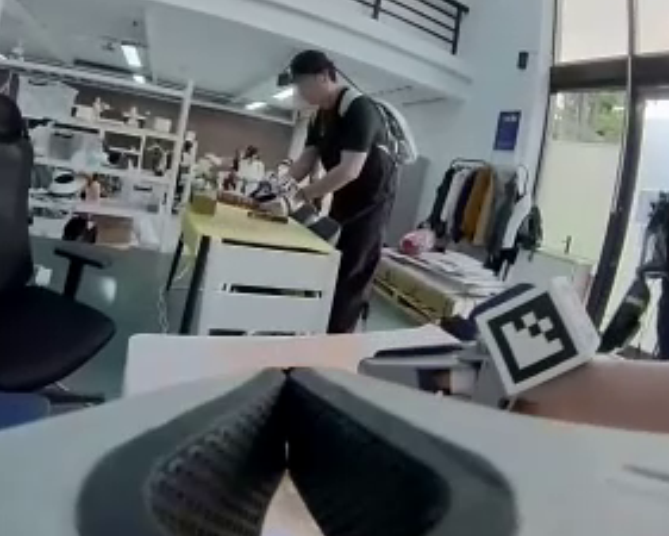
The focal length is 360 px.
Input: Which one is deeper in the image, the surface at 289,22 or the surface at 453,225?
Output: surface at 453,225
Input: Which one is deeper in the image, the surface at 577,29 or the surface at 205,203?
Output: surface at 577,29
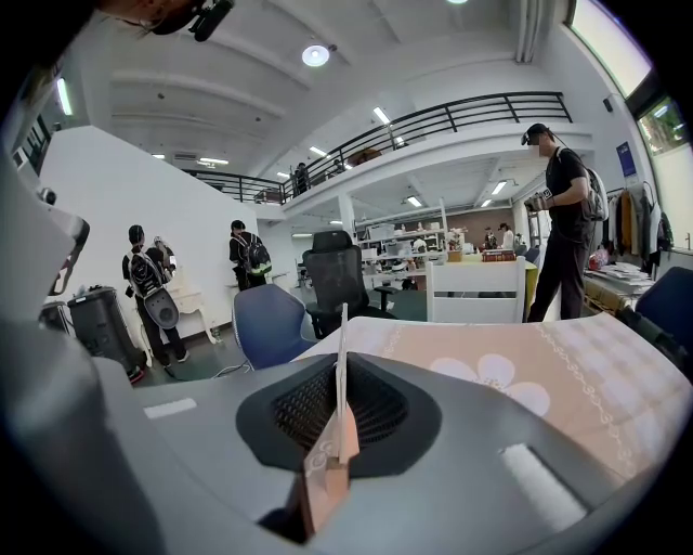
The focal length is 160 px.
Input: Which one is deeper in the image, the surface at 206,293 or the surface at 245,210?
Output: surface at 245,210
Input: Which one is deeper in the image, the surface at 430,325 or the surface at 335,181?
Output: surface at 335,181
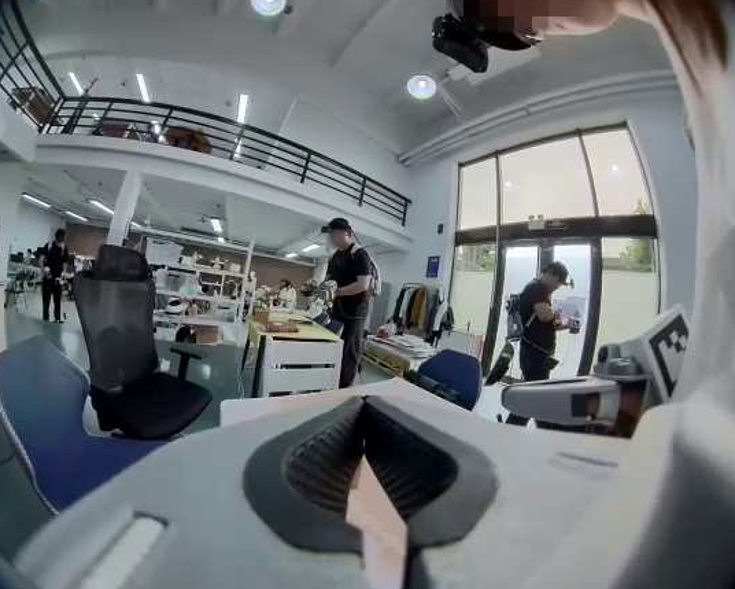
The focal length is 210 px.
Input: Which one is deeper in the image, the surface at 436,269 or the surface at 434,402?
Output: surface at 436,269
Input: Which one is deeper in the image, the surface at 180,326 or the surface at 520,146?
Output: surface at 520,146
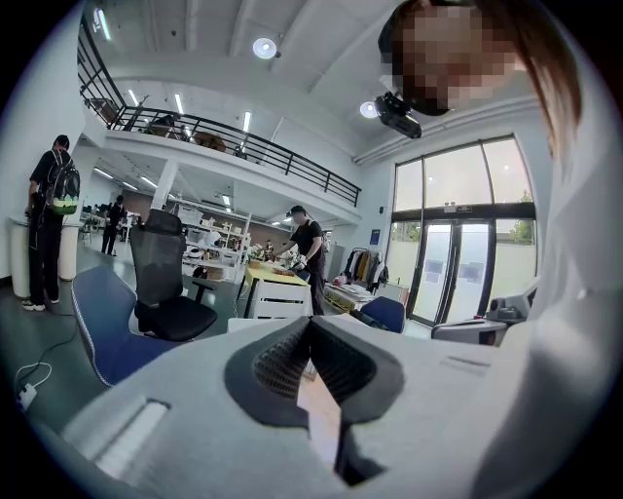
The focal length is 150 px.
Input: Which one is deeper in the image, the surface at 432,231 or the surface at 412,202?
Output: surface at 412,202
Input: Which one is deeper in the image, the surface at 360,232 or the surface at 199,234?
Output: surface at 360,232
